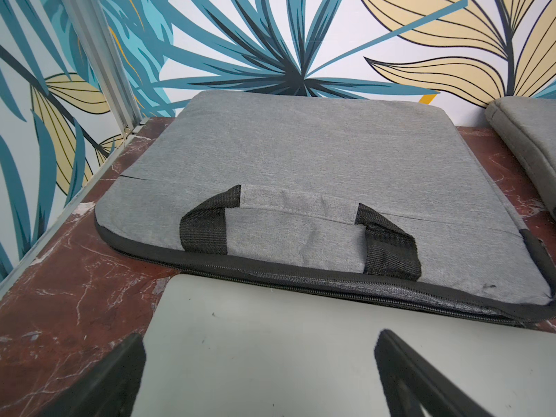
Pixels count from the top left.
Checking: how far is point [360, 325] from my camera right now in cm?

roughly 17.6 cm

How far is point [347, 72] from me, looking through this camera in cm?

roughly 38.5 cm

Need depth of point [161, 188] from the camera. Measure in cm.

roughly 23.2 cm

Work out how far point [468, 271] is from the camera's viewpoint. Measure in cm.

roughly 18.8 cm

